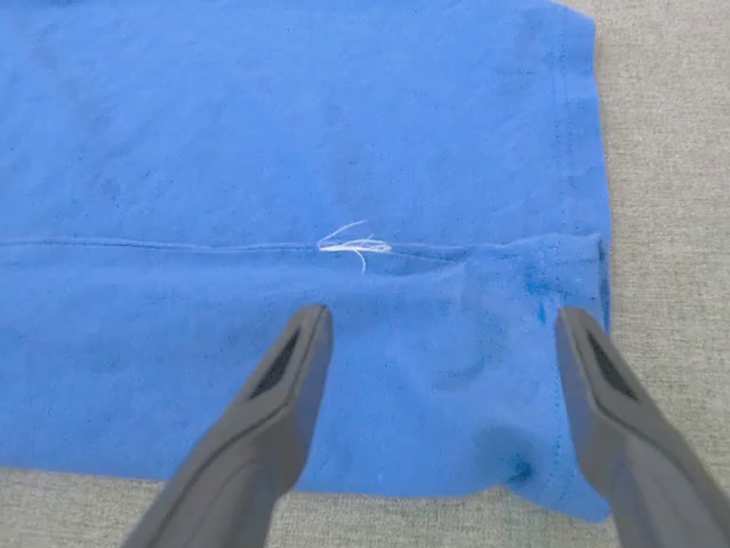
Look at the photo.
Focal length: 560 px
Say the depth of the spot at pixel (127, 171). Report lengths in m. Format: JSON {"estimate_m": 0.247}
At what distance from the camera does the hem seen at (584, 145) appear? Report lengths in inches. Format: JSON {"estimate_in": 8.4}
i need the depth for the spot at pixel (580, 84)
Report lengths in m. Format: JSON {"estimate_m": 0.230}
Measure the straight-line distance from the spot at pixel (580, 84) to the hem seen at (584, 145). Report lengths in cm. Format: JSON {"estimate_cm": 3.5}
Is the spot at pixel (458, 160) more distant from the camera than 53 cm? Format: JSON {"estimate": false}
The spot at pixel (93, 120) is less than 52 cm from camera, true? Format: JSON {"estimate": true}
